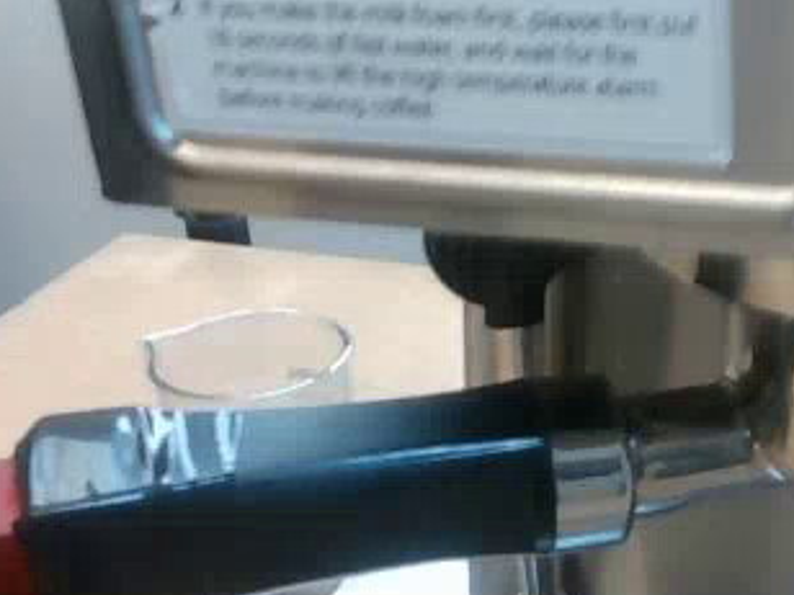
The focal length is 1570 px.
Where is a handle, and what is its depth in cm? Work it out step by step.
Location: (161, 513)
Edges: (19, 537), (553, 470)
Apparent span = sqrt((553 - 19)^2 + (537 - 470)^2) = 538 px
Physical span: about 7.5 cm
Distance from the camera = focal length * physical span / apparent span = 1570 * 7.5 / 538 = 21.9 cm
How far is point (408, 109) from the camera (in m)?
0.18
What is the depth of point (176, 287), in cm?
73.2
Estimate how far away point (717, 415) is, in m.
0.25
